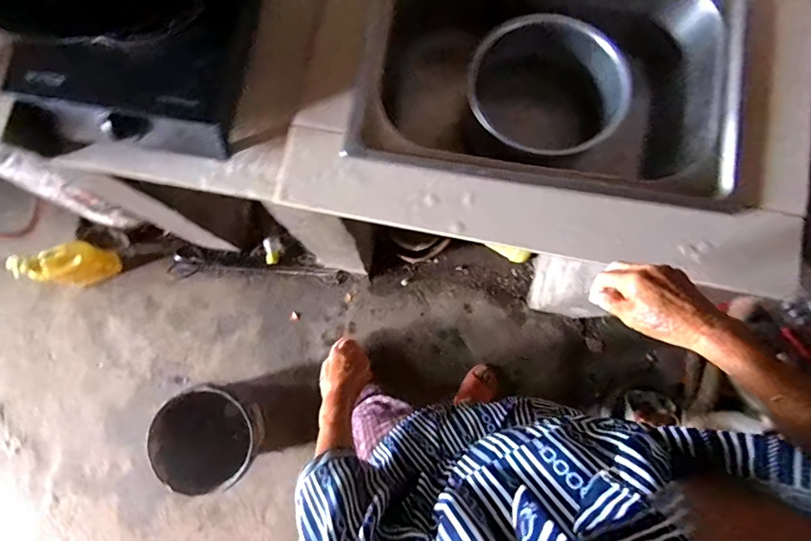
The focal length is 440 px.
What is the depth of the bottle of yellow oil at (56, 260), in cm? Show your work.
Opposite edges: (5, 263), (122, 263)
Actual size ≈ 31.7 cm
Size in the image = 122 − 5 = 117 px
Depth = focal length × actual size ÷ size in the image = 440 × 31.7 ÷ 117 = 119.2 cm
